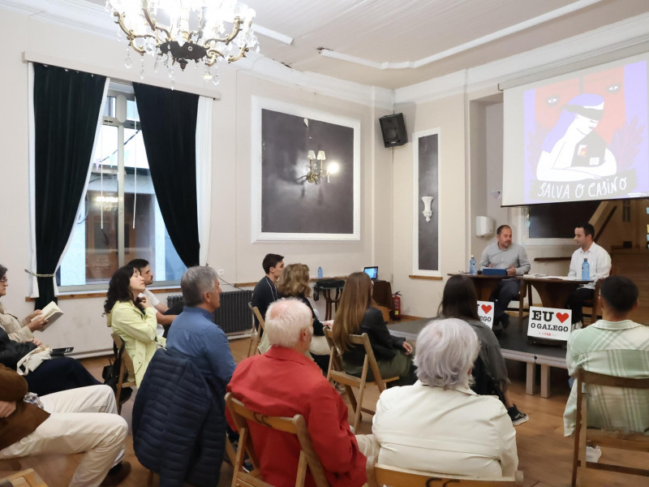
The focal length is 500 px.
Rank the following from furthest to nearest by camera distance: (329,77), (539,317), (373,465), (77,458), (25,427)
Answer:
1. (329,77)
2. (539,317)
3. (77,458)
4. (25,427)
5. (373,465)

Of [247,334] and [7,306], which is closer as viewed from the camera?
[7,306]

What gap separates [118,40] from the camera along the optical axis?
5547 mm

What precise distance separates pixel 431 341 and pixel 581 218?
7594 millimetres

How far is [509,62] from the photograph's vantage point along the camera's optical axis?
6848mm

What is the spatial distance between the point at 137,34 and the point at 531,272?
6.35 meters

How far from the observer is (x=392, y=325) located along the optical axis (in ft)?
17.4

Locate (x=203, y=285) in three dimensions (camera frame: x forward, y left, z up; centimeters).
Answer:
(250, 61, -21)

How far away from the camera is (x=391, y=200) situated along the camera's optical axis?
8371mm

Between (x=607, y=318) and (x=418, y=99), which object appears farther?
(x=418, y=99)

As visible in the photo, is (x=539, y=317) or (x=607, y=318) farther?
(x=539, y=317)

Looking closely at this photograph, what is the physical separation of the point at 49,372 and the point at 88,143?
308cm

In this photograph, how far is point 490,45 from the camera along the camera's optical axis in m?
6.44

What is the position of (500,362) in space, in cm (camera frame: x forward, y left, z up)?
(276, -99, -67)

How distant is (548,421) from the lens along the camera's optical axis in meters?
3.50

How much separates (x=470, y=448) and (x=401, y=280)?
266 inches

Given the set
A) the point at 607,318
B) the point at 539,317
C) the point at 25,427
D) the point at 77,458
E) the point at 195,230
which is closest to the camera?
the point at 25,427

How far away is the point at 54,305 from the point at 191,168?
2.79 m

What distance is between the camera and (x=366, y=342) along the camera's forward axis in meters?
3.06

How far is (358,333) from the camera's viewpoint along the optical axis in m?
3.27

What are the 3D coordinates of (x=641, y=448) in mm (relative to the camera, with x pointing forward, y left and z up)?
(2291, -1488, -962)

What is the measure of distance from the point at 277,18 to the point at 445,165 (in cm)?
334

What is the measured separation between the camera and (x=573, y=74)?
6.20 meters
